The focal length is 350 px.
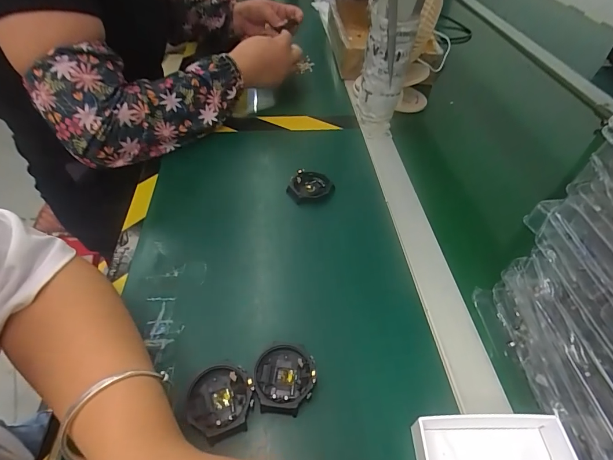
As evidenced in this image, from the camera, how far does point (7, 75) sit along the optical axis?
1.554ft

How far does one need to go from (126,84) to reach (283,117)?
21.5 centimetres

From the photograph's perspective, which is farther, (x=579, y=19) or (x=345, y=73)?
(x=579, y=19)

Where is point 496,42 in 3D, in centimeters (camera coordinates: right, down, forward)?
(41.7, -41.2, 76.6)

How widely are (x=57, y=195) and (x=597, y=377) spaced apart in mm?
802

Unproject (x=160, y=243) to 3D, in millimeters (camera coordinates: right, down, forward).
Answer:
(-233, 22, 558)

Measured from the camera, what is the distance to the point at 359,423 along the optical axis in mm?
547

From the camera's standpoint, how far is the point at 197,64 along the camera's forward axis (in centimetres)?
46.5

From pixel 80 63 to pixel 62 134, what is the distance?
3.32 inches

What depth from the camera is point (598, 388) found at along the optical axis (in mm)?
233

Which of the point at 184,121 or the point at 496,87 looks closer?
the point at 184,121

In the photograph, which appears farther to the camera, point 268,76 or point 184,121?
point 268,76

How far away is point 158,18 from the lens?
667 millimetres

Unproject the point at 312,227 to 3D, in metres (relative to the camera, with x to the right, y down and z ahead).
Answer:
(0.008, -0.004, 0.524)

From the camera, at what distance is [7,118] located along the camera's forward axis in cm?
55.5

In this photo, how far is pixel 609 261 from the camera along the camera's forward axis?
23.7 centimetres

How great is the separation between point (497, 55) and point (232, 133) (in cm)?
64.4

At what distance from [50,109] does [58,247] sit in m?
0.220

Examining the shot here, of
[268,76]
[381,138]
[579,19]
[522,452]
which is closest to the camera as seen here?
[522,452]

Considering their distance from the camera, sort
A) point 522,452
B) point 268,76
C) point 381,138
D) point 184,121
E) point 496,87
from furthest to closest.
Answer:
point 496,87 > point 268,76 > point 381,138 > point 184,121 > point 522,452

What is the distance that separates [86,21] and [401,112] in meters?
0.449

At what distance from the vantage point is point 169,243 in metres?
0.561

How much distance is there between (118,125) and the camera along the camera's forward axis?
420mm
